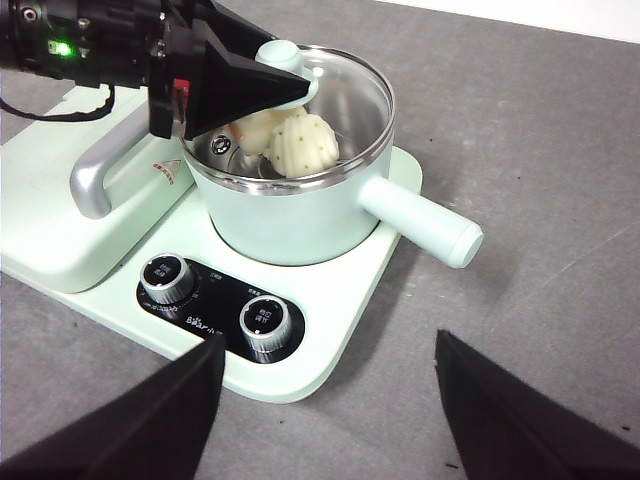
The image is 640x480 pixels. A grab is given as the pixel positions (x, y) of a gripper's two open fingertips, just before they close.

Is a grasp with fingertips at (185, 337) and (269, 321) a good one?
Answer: No

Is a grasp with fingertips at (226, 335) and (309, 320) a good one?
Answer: Yes

